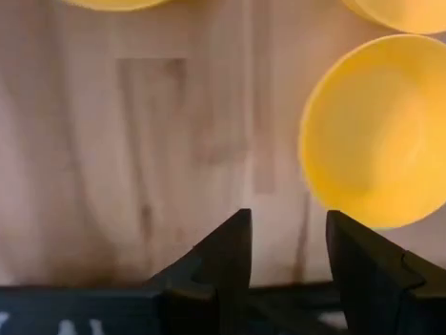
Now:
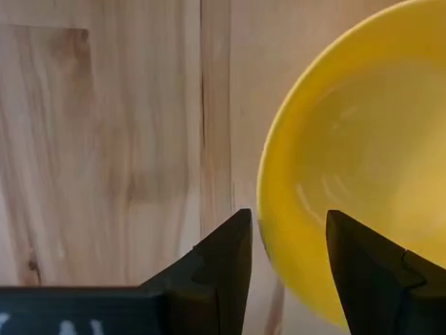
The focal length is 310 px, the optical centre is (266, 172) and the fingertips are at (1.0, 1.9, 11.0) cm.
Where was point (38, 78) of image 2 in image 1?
[155, 92]
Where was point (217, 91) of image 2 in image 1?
[263, 90]
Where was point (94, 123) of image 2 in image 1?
[188, 116]
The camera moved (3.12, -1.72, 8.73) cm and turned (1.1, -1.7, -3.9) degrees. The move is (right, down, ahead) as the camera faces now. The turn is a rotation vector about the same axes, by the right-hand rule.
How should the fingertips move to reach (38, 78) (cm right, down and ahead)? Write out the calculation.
Match in image 1: (155, 92)
Lens distortion: small
Corrected for the turn = (155, 92) rotated by (-1.1, 1.7, 3.9) degrees = (171, 92)
Parallax in x = 171 − 38 = 133 px
Pixels from centre = 171 − 266 = -95 px
Depth = (focal length × move right − pixels from centre × move ahead) ÷ parallax = (310 × 3.12 − (-95) × 8.73) ÷ 133 = (967.2 − (-829.35)) ÷ 133 = 1796.55 ÷ 133 = 13.5 cm
Right of the camera ≈ -10.1 cm
Down from the camera ≈ -4.2 cm
From the fingertips = (right, down, depth) − fingertips = (-10.1, -4.2, 13.5) − (1.0, 1.9, 11.0) = (-11.1, -6.1, 2.5) cm
Between the fingers? no
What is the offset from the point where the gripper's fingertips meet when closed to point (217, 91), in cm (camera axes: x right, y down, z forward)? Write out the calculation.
Match in image 1: (263, 90)
Lens distortion: small
Corrected for the turn = (263, 90) rotated by (-1.1, 1.7, 3.9) degrees = (278, 97)
Parallax in x = 278 − 217 = 61 px
Pixels from centre = 278 − 266 = 12 px
Depth = (focal length × move right − pixels from centre × move ahead) ÷ parallax = (310 × 3.12 − 12 × 8.73) ÷ 61 = (967.2 − 104.76) ÷ 61 = 862.44 ÷ 61 = 14.1 cm
Right of the camera = (x − centre x) × depth ÷ focal length = (217 − 266) × 14.1 ÷ 310 = -2.2 cm
Down from the camera = (y − centre y) × depth ÷ focal length = (91 − 172) × 14.1 ÷ 310 = -3.7 cm
From the fingertips = (right, down, depth) − fingertips = (-2.2, -3.7, 14.1) − (1.0, 1.9, 11.0) = (-3.2, -5.6, 3.1) cm
Between the fingers? no
